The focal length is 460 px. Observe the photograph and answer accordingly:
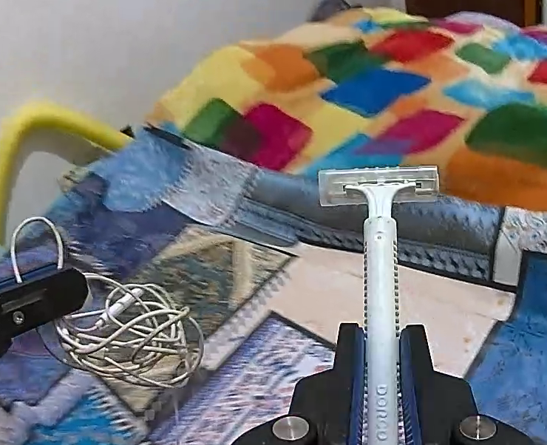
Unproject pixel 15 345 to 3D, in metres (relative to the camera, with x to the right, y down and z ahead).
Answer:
(-0.313, 0.139, 0.466)

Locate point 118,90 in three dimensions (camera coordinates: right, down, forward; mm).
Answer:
(-522, -423, 1400)

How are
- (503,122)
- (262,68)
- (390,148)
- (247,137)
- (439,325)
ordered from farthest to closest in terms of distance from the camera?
(262,68), (247,137), (390,148), (503,122), (439,325)

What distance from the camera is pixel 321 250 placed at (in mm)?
574

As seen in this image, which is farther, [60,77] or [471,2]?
[471,2]

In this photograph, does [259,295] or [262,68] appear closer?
[259,295]

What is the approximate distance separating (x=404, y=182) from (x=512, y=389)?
24.5 cm

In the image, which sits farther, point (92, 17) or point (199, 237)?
point (92, 17)

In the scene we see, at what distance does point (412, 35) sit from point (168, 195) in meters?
0.593

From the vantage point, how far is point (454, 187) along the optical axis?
1.493 ft

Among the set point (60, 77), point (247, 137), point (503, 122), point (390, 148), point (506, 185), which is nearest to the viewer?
point (506, 185)

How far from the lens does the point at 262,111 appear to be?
73.8 centimetres

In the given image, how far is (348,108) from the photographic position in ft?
2.299

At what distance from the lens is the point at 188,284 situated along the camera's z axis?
509 mm

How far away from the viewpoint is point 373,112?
67.0cm

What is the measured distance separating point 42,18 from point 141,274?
1.010 m

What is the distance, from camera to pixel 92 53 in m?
1.286

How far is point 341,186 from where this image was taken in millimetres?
164

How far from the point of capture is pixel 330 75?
2.585 ft

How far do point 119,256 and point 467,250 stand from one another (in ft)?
1.386

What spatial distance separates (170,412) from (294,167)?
39.3 centimetres

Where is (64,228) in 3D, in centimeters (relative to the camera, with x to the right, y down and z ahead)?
(-32.7, 0.9, 65.7)

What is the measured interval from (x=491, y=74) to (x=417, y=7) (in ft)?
7.062
